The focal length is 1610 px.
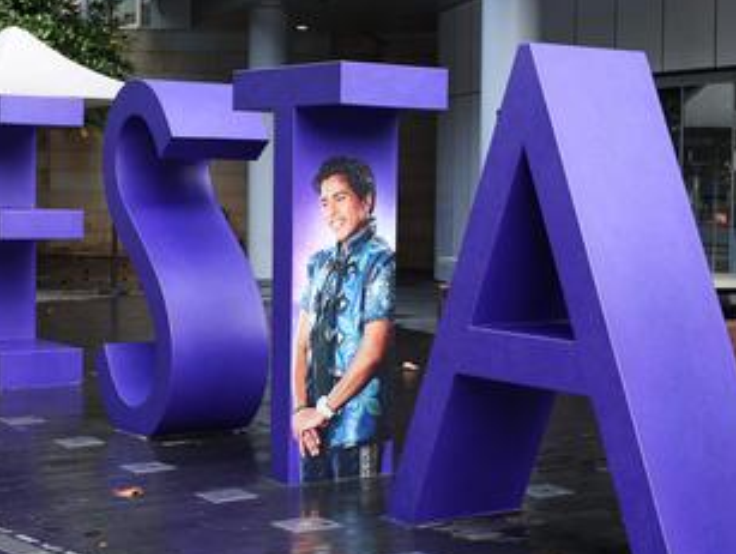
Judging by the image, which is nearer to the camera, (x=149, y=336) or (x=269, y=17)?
(x=149, y=336)

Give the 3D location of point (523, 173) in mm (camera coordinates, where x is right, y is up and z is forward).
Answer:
(714, 472, 7358)

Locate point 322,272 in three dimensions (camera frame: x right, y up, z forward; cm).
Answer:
(-26, 3, 917)

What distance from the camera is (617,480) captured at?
22.2 feet

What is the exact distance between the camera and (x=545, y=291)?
25.3 feet

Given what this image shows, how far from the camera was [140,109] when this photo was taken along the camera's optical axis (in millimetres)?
10624

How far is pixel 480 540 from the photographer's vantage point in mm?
7756

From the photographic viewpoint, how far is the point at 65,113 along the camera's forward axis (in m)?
13.4

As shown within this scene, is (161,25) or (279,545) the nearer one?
(279,545)

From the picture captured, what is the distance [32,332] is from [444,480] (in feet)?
23.5

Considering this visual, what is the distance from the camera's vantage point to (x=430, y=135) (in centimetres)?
2823

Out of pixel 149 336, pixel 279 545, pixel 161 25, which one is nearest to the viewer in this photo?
pixel 279 545

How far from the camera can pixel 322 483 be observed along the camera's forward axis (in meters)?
9.18

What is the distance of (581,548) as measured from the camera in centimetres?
763

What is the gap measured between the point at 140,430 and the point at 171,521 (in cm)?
242

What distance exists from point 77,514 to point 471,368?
2.27 m

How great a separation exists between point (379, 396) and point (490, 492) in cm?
130

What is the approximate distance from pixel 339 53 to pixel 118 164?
17.0 meters

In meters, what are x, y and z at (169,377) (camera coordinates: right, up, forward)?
(-1.26, -0.64, 10.34)

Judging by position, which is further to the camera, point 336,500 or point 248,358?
point 248,358

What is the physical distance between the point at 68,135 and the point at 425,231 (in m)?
6.50

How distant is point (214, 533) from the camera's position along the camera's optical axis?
7.99 metres

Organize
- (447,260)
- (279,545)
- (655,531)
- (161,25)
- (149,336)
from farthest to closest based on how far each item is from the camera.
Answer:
(161,25)
(447,260)
(149,336)
(279,545)
(655,531)
